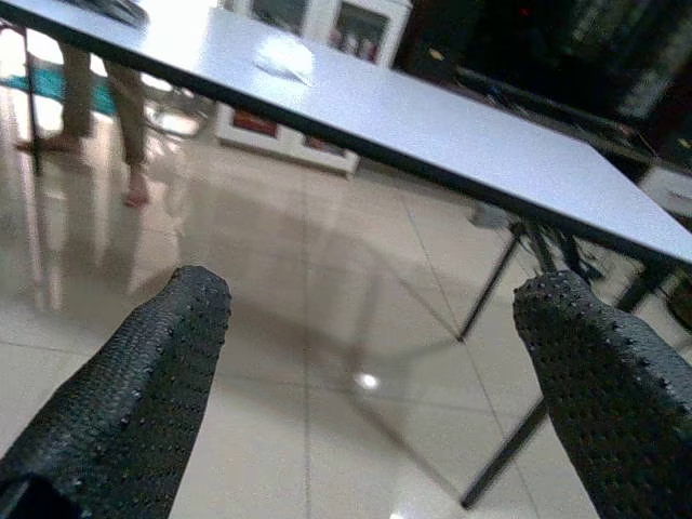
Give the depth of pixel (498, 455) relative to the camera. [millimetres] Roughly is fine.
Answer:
Around 777 millimeters
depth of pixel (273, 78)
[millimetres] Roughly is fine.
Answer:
Around 661 millimeters
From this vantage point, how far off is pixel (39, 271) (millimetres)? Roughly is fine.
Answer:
Around 1095 millimeters
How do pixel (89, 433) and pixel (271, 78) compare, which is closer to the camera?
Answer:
Pixel (89, 433)
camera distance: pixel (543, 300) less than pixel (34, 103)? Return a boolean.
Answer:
True
